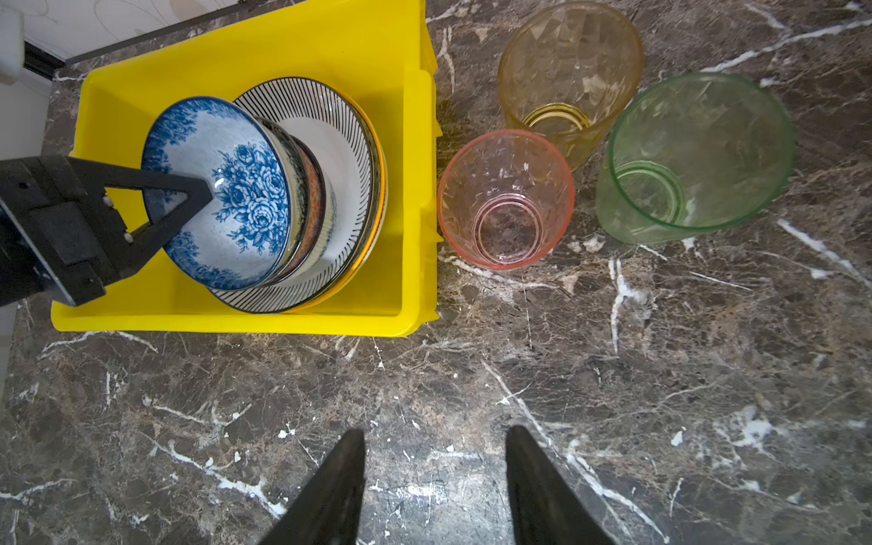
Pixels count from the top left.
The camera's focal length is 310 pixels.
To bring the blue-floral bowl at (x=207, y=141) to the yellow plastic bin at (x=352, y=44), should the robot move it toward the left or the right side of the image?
Right
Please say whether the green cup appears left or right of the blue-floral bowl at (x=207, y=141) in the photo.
Right
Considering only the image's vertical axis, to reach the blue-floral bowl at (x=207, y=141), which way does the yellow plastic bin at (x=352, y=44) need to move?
Down
